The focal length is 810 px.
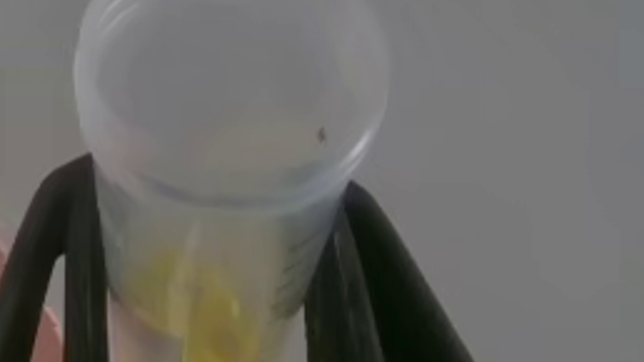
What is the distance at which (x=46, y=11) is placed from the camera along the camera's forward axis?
0.285 meters

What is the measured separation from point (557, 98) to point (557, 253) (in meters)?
0.059

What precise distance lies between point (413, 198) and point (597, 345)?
9.2 cm

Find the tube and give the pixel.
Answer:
[213,268]

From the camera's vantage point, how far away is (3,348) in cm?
8.3

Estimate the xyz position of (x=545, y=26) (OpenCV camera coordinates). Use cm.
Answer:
(6.8, -4.9, 28.3)

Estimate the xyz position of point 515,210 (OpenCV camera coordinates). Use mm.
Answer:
(66, 11, 310)

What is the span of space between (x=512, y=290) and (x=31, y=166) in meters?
0.191

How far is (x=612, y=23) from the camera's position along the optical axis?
282 mm

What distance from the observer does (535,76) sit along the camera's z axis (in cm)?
29.0

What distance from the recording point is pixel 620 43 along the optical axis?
28.5 centimetres

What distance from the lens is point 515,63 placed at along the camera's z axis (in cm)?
28.8

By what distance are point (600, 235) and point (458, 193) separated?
51mm

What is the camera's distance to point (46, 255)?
0.325ft

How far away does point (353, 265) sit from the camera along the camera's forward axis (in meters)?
0.104
